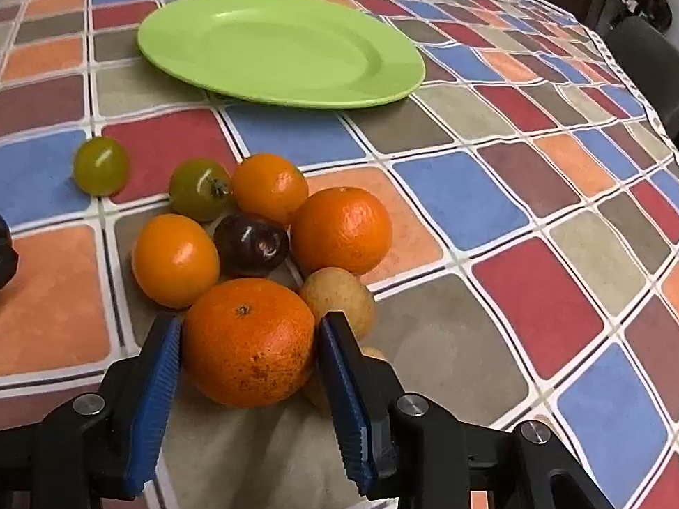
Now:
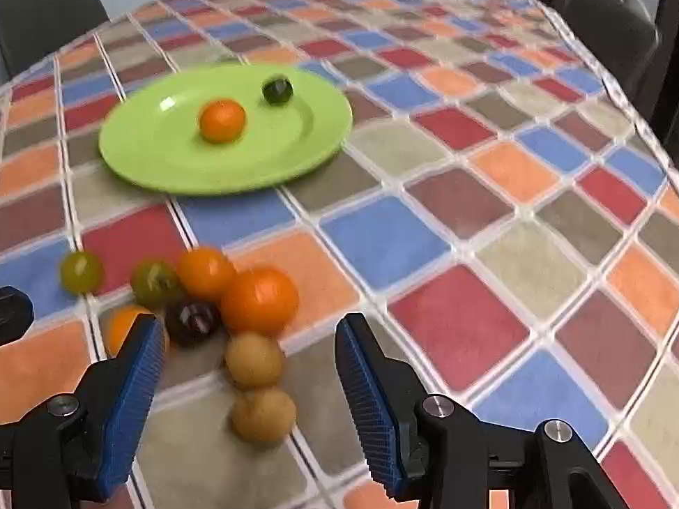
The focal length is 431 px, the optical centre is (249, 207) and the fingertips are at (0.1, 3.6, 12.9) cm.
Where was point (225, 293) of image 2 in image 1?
[295, 214]
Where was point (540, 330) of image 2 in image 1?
[613, 325]
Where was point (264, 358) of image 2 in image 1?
[359, 298]
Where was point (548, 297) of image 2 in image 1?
[615, 293]
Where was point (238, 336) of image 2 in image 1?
[315, 270]
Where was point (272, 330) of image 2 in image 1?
[361, 269]
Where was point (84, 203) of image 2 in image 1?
[108, 96]
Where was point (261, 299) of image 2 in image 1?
[350, 226]
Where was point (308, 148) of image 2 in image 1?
[376, 86]
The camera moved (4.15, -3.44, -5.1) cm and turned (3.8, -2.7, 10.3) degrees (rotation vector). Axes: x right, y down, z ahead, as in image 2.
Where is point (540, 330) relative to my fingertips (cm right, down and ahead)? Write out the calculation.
Match in image 1: (613, 325)
Lens distortion: too large to triangulate
Depth by eye ≈ 20.0 cm
Right of the camera ≈ 16.8 cm
Down from the camera ≈ 7.1 cm
Offset = (right, down, depth) − fingertips = (16.8, 7.1, 20.0) − (0.1, 3.6, 12.9) = (16.7, 3.5, 7.1) cm
Between the fingers? no
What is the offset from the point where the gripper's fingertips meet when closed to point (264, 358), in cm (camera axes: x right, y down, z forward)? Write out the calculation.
Match in image 1: (359, 298)
Lens distortion: small
Corrected for the turn = (359, 298) rotated by (-3.8, 2.7, -10.3) degrees = (400, 306)
Parallax in x = 400 − 264 = 136 px
Pixels from centre = 400 − 249 = 151 px
Depth = (focal length × move right − pixels from centre × move ahead) / parallax = (431 × 4.15 − 151 × (-5.1)) / 136 = (1788.65 − (-770.1)) / 136 = 2558.75 / 136 = 18.8 cm
Right of the camera ≈ 0.7 cm
Down from the camera ≈ 6.8 cm
Offset = (right, down, depth) − fingertips = (0.7, 6.8, 18.8) − (0.1, 3.6, 12.9) = (0.6, 3.2, 5.9) cm
Between the fingers? no
